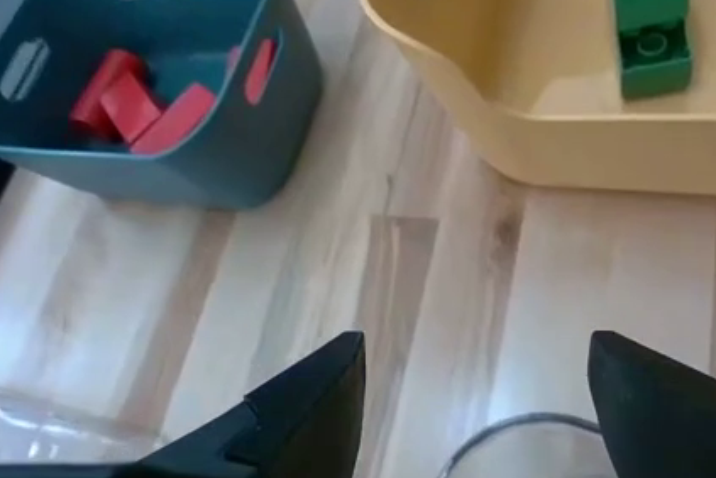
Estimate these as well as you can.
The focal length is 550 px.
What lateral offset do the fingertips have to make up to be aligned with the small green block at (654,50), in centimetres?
right 10.1 cm

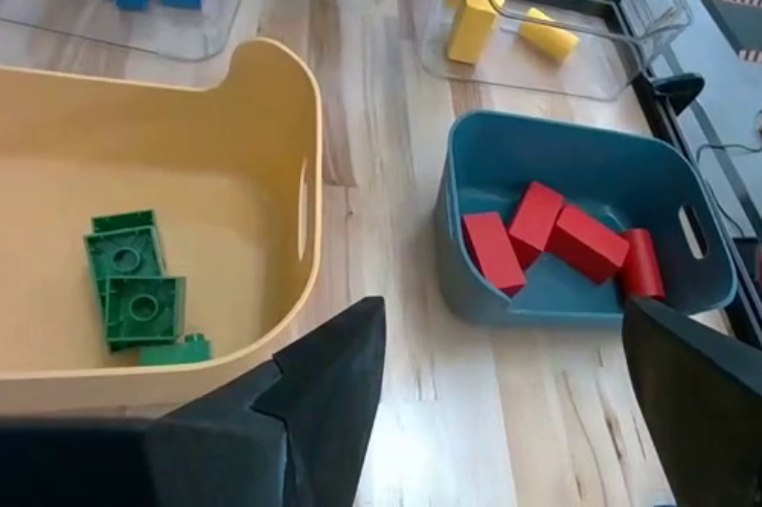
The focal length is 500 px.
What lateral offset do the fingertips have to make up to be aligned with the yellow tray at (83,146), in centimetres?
left 24.3 cm

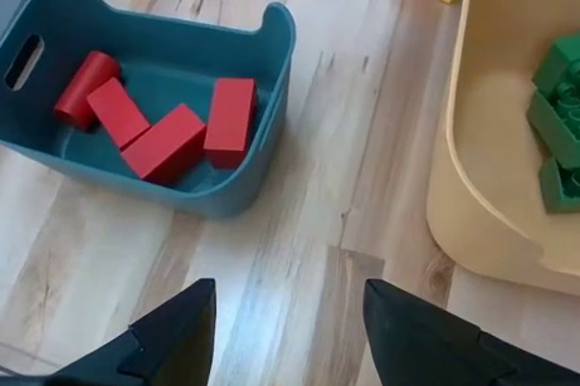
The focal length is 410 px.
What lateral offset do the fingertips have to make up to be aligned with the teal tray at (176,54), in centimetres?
left 7.5 cm

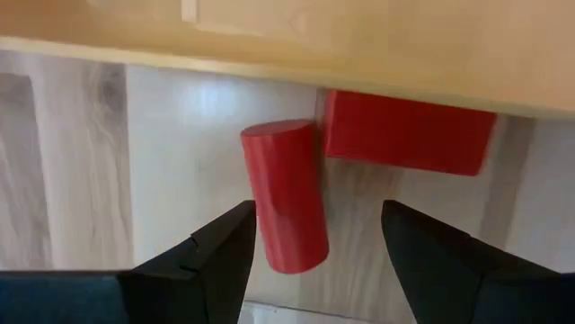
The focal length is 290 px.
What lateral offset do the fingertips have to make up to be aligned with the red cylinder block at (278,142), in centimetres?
left 1.4 cm

